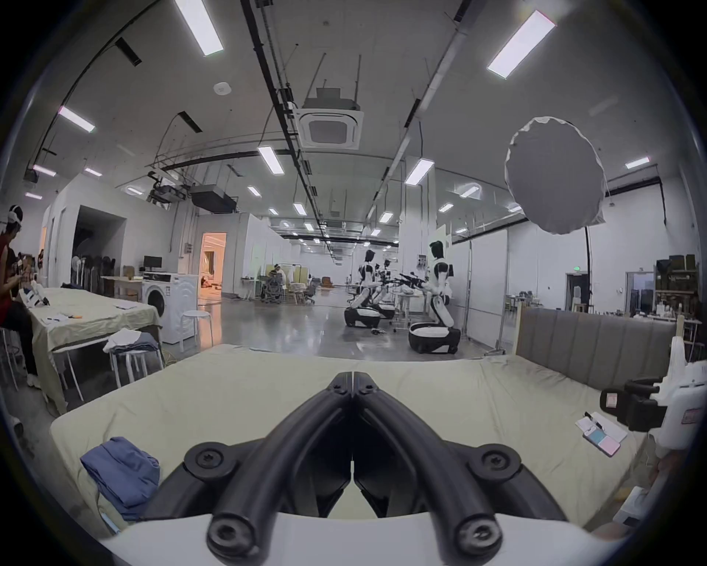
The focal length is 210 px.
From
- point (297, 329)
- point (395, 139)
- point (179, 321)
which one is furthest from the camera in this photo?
point (395, 139)

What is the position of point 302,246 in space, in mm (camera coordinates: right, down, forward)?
(-2152, -1568, 8544)

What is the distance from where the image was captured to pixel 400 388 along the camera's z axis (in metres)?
0.803

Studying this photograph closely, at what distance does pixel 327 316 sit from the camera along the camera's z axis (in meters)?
5.380

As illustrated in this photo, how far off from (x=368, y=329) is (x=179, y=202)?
25.845ft

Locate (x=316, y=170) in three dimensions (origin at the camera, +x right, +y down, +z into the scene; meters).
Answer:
(-1.441, -4.447, 7.350)

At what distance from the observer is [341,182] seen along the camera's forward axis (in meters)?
7.889

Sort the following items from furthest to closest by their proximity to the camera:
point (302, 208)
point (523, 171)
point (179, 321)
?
point (302, 208)
point (179, 321)
point (523, 171)

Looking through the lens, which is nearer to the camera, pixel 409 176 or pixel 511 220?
pixel 409 176

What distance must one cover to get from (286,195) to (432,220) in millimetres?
5880

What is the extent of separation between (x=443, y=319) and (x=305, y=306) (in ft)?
15.887

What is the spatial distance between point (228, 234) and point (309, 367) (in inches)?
295.41

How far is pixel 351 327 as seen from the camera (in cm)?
432.2

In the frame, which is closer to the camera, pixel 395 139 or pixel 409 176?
pixel 409 176

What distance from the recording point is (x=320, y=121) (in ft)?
8.305

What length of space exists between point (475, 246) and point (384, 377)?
3.275m

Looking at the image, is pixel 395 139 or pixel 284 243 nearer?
pixel 395 139

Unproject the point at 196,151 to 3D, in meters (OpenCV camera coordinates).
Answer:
(-5.357, -4.513, 4.805)

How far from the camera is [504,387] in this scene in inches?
28.42

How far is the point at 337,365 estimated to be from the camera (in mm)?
1033

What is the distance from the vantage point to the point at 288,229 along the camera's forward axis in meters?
8.573

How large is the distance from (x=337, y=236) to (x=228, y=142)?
5.752 meters

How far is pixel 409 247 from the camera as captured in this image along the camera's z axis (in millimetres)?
6429
